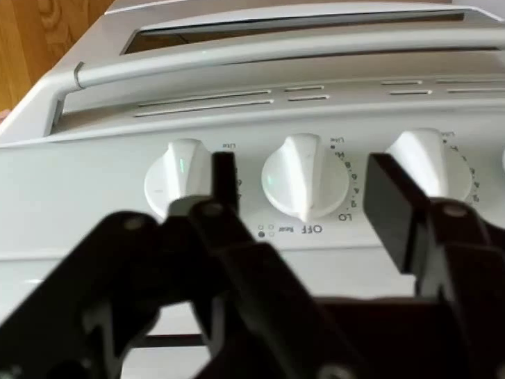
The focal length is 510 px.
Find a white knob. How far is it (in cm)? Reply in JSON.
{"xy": [305, 176], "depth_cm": 28.7}
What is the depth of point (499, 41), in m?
0.367
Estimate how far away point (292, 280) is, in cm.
9.3
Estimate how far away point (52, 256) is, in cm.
29.6
